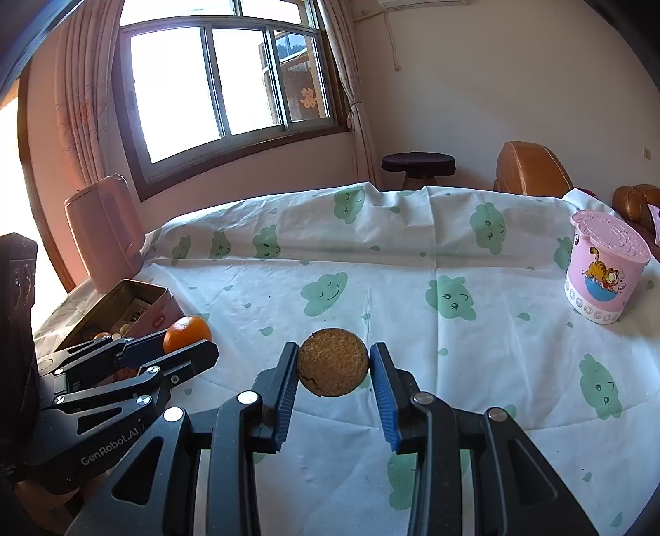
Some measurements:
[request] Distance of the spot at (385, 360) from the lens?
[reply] approx. 10 cm
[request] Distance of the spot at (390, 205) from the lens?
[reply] approx. 29 cm
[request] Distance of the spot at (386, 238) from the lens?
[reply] approx. 28 cm
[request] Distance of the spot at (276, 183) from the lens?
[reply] approx. 154 cm
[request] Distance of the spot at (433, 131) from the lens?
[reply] approx. 183 cm
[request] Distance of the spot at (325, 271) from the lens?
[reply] approx. 28 cm
